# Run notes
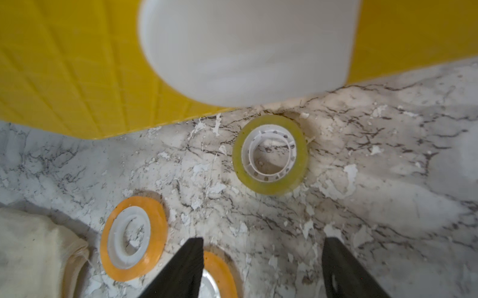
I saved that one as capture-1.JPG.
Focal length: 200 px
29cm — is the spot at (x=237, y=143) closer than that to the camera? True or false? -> True
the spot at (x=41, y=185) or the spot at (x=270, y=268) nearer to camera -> The spot at (x=270, y=268)
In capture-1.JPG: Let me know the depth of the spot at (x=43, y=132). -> ~24.7cm
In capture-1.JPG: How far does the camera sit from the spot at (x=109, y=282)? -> ~16.7cm
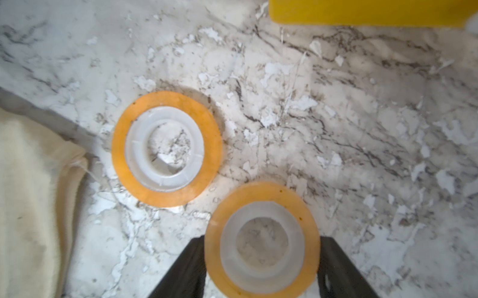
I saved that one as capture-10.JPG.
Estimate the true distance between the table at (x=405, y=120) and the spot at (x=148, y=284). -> ~15.8cm
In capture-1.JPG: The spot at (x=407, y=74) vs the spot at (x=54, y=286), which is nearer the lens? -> The spot at (x=407, y=74)
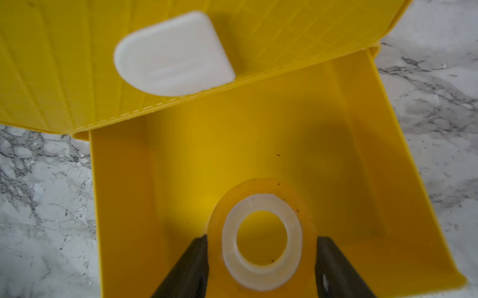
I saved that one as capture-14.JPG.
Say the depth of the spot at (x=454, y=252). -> ~13.5cm
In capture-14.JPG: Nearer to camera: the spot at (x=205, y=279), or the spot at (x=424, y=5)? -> The spot at (x=205, y=279)
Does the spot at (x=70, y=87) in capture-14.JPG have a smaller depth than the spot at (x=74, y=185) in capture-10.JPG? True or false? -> True
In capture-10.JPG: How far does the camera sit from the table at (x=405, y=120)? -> ~9.5cm
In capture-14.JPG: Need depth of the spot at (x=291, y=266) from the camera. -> ~8.6cm
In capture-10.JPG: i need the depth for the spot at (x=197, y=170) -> ~10.3cm
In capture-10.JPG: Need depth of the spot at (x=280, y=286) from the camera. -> ~8.7cm
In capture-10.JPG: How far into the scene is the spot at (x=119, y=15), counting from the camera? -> ~10.8cm
